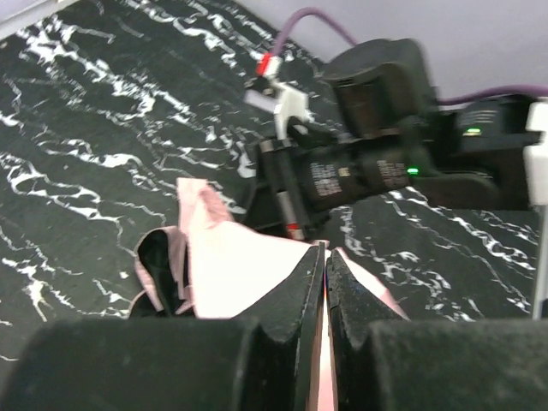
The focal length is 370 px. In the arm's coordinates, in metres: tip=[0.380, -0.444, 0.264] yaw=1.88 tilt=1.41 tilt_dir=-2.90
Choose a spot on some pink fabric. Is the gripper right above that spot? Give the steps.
Pink fabric: pixel (243, 260)
Going straight down, the gripper lands at: (226, 347)
Gap right in the image ≈ -0.012 m, ignoring height (the point only appears right of the landing spot because of the viewpoint)
Gap up in the image ≈ 0.043 m
Image right, in the arm's axes = (cos(yaw), sin(yaw)) = (cos(1.88), sin(1.88)) = (-0.304, 0.953)
Image up, in the arm's axes = (-sin(yaw), cos(yaw)) = (-0.953, -0.304)
Move = gap right * image right + gap up * image up = -0.012 * (-0.304, 0.953) + 0.043 * (-0.953, -0.304) = (-0.037, -0.025) m
New position = tip + move = (0.380, -0.444) + (-0.037, -0.025) = (0.343, -0.469) m
Distance to move = sqrt((-0.037)^2 + (-0.025)^2) = 0.045 m
Lined up (within 0.02 m)? 0.045 >= 0.02, so no
